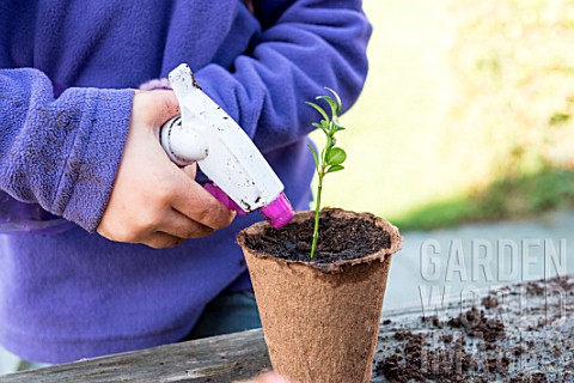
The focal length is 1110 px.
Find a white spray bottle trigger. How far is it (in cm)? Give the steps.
Position in the image: (221, 152)
Edges: (170, 73), (284, 224)
Size in pixels = √((284 - 170)² + (224 - 73)²) = 189 px
Actual size ≈ 9.6 cm
Distance = focal length × actual size / size in pixels = 1110 × 9.6 / 189 = 56.4 cm
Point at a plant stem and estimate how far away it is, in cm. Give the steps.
Position in the image: (317, 214)
Edges: (312, 257), (322, 166)
Size in pixels = √((322 - 312)² + (257 - 166)²) = 92 px
Actual size ≈ 4.8 cm
Distance = focal length × actual size / size in pixels = 1110 × 4.8 / 92 = 57.9 cm
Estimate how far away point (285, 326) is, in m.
0.574
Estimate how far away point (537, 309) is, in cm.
68.6
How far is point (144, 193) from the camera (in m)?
0.567
